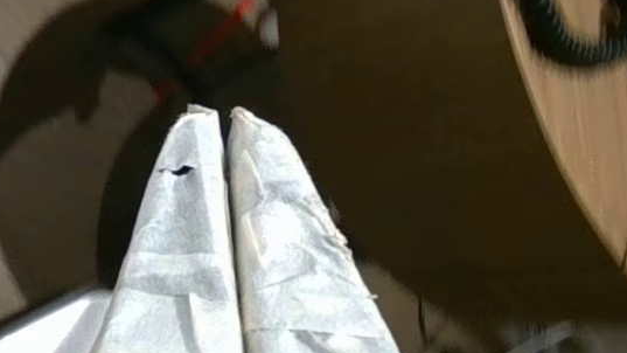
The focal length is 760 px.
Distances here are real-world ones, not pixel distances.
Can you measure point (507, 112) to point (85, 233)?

0.665 metres

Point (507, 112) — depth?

0.406 metres

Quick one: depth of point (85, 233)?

0.938 metres

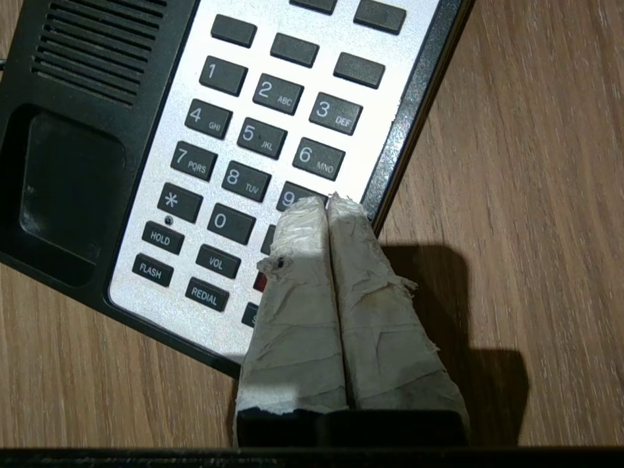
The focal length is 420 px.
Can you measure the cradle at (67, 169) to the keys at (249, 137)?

0.080 metres

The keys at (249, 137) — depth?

0.139 metres

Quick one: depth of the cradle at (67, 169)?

0.161 metres

